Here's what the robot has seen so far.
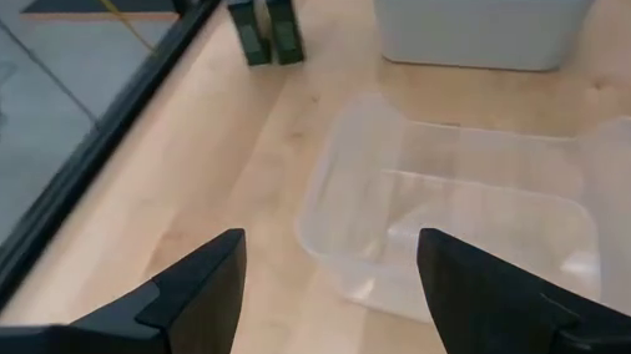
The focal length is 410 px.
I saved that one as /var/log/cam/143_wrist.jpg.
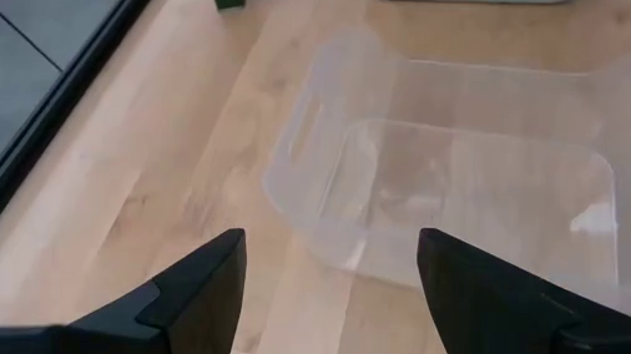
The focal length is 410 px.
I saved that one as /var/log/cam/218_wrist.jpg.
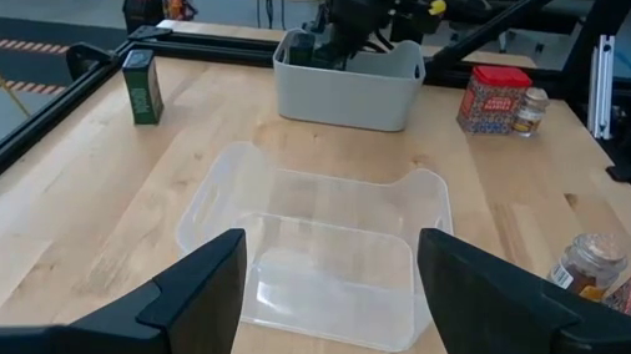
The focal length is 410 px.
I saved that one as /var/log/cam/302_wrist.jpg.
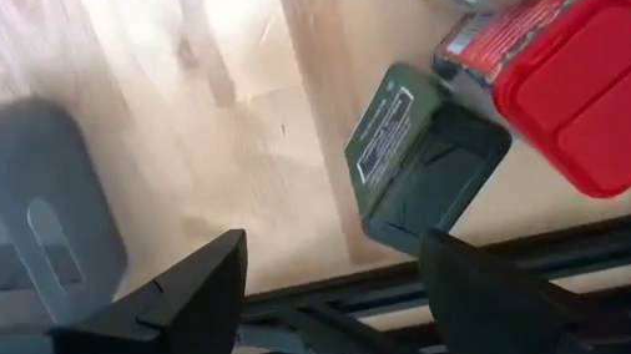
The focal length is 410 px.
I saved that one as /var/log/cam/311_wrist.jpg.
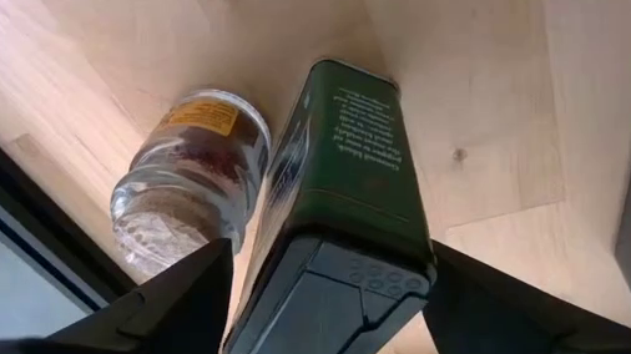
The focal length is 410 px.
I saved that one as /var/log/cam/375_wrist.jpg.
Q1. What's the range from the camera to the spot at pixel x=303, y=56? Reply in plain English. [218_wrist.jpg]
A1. I'd say 36.9 cm.

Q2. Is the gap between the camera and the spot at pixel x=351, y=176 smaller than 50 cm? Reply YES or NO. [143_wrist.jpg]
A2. YES

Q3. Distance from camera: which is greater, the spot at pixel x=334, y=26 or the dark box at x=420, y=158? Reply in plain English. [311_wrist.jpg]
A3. The spot at pixel x=334, y=26 is further.

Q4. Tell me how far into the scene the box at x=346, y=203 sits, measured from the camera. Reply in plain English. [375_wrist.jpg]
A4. I'd estimate 7.6 cm.

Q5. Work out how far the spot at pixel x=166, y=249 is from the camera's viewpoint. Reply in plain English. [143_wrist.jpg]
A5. 34.3 cm or so.

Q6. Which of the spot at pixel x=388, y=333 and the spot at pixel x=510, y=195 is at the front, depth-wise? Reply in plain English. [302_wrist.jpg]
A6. The spot at pixel x=388, y=333, I think.

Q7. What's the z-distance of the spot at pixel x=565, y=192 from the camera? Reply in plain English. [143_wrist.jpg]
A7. 32.1 cm or so.

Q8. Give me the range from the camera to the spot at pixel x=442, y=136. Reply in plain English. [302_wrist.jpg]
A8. Its depth is about 55.7 cm.

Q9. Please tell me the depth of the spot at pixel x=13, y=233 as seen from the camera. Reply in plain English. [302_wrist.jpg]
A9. 36.1 cm.

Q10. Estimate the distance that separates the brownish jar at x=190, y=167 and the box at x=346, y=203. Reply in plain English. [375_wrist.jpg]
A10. Just about 5.2 cm.

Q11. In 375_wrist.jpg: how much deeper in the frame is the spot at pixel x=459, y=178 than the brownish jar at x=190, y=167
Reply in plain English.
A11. Depth difference is 4.9 cm.

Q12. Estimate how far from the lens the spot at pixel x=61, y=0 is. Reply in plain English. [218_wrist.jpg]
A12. I'd estimate 220.8 cm.

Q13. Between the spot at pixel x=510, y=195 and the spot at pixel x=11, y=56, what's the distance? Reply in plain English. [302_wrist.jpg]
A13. Looks like 310.8 cm.

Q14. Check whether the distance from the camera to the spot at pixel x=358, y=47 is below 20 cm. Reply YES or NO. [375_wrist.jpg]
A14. YES

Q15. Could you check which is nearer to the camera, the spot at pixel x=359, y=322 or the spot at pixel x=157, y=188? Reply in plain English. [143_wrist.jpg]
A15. The spot at pixel x=359, y=322.

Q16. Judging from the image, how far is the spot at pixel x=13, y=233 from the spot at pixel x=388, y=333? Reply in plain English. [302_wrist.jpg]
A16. I get 35.2 cm.

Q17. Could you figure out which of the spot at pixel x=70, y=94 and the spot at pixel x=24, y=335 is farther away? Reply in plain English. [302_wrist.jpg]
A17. The spot at pixel x=70, y=94 is the more distant one.

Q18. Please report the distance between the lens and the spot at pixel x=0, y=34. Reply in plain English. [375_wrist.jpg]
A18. I'd say 13.3 cm.

